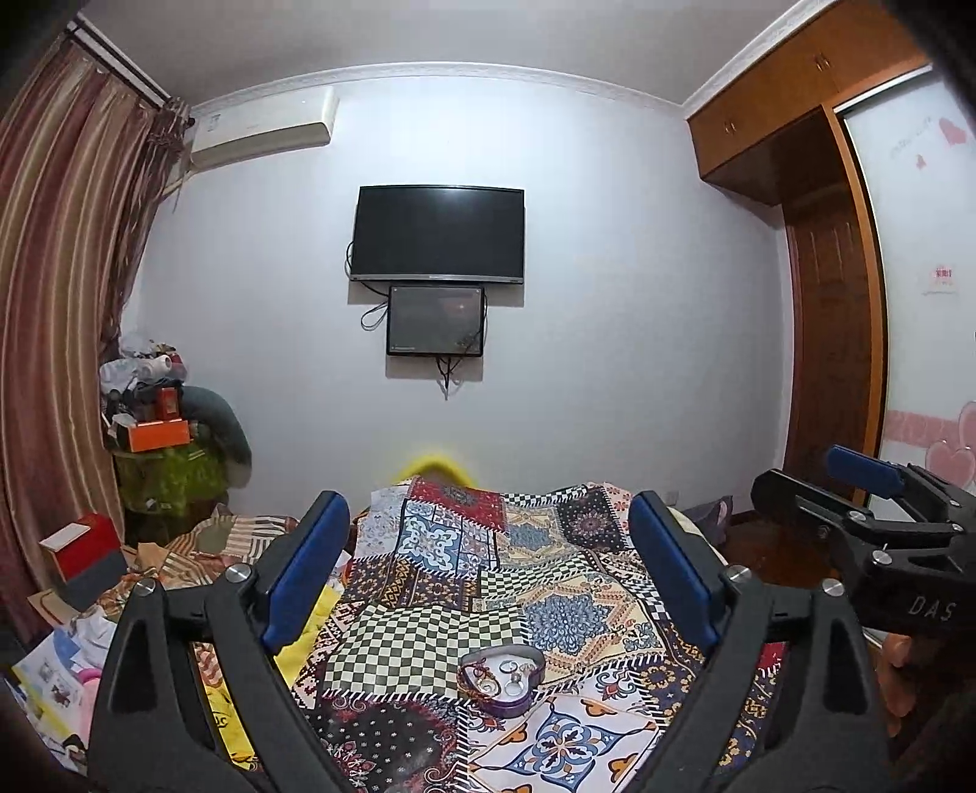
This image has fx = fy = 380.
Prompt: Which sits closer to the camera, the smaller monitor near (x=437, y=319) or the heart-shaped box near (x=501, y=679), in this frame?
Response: The heart-shaped box

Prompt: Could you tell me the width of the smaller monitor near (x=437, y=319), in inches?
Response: About 15.9 in

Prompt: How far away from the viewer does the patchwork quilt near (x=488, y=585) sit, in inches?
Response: About 24.4 in

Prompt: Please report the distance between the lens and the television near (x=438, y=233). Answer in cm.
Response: About 146.8 cm

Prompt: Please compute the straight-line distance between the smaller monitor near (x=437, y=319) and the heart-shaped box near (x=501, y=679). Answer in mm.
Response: About 1330 mm

